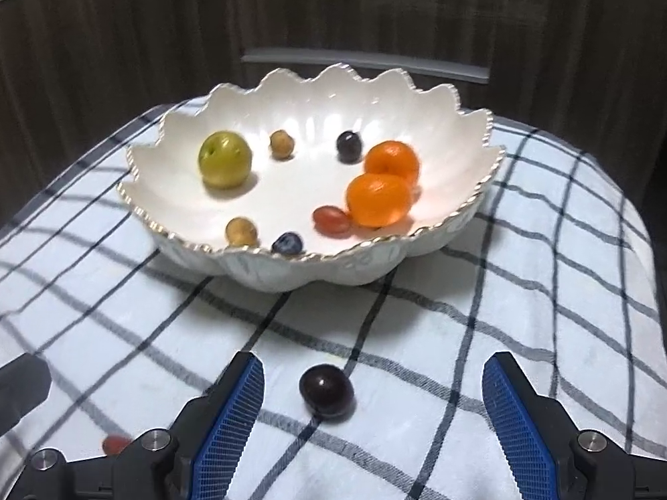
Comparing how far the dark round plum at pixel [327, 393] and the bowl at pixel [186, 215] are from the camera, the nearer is the dark round plum.
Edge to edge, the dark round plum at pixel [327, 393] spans 2.4 cm.
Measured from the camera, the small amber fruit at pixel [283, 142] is 36.7 cm away.
